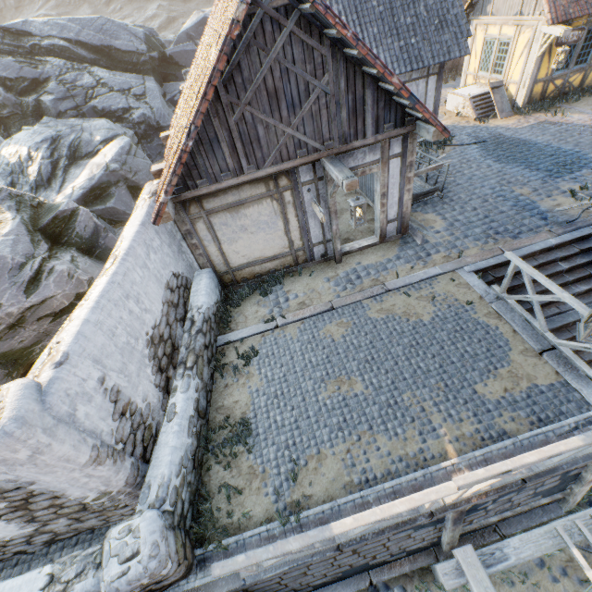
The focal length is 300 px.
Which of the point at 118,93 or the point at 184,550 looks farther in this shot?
the point at 118,93

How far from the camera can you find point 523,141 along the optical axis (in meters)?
11.2

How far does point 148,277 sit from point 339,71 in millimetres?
5178

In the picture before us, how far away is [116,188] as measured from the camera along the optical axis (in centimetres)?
1234

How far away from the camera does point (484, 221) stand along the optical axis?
848 centimetres

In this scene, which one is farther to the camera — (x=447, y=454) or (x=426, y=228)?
(x=426, y=228)

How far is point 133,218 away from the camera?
6.07m

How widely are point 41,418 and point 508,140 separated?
51.1ft

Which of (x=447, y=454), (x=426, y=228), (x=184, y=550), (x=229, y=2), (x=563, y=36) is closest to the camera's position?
(x=184, y=550)

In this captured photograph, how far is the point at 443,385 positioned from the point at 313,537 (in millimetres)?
3495

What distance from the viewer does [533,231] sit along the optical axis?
7.83m

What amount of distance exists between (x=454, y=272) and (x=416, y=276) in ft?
3.02

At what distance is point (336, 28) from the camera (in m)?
4.41

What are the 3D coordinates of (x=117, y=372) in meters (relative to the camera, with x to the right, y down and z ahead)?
(-2.66, 1.14, 4.41)

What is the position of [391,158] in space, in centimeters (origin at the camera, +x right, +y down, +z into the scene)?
(225, -323, 697)

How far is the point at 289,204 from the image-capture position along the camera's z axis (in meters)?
7.16

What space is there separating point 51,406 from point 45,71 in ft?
72.1

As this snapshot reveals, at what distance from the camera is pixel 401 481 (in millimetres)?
4555

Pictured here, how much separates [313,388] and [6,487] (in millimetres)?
4470

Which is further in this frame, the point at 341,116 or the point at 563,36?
the point at 563,36

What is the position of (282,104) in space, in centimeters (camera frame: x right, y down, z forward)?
(-25, -355, 548)

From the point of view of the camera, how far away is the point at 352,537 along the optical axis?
4121 mm

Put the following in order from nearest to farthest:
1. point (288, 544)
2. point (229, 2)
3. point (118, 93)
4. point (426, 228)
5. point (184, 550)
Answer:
point (288, 544)
point (184, 550)
point (229, 2)
point (426, 228)
point (118, 93)
